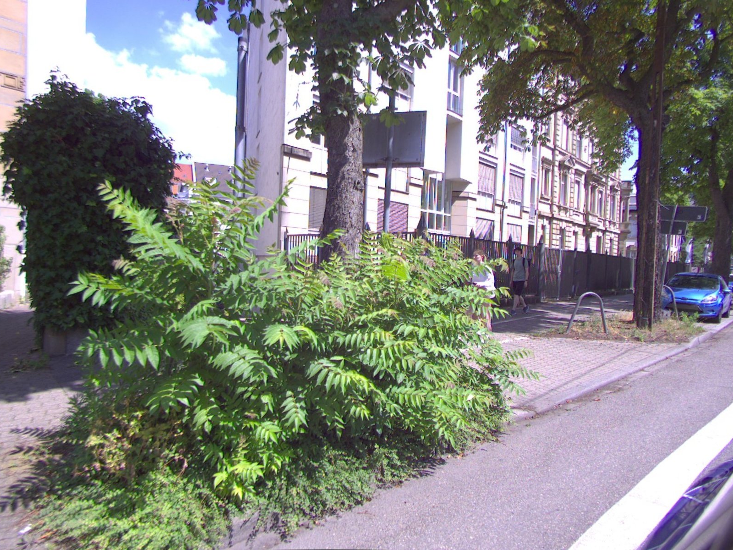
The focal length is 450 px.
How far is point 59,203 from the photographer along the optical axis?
4979mm

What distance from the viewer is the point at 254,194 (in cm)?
249

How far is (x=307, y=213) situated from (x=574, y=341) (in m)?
9.89

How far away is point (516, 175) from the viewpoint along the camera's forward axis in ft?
93.9

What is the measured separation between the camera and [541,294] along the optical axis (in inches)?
656

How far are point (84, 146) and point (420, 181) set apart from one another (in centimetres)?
1711

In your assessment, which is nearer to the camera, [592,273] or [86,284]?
[86,284]

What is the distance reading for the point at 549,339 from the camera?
29.9ft

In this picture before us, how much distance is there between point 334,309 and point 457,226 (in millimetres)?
21883

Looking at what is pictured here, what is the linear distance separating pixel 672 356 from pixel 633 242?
172 feet

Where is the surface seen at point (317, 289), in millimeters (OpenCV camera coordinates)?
(-391, 115, 3580)

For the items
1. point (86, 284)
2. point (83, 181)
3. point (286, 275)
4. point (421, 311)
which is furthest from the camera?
point (83, 181)

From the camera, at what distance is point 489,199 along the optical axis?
26.5 m

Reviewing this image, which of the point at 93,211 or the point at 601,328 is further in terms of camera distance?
the point at 601,328

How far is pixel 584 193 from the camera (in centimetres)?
3760

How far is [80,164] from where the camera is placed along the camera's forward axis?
500cm

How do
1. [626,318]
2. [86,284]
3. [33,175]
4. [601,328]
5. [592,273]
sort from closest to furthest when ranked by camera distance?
[86,284] < [33,175] < [601,328] < [626,318] < [592,273]

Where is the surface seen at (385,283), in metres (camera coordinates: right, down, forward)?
(0.15, 0.07, 3.58)

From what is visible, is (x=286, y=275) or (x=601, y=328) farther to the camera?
(x=601, y=328)

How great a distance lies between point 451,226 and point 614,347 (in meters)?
16.0

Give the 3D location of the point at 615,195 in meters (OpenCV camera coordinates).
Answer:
(23.01, -7.13, 43.99)

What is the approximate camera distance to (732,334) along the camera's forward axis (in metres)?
11.8

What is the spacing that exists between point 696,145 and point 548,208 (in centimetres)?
1455
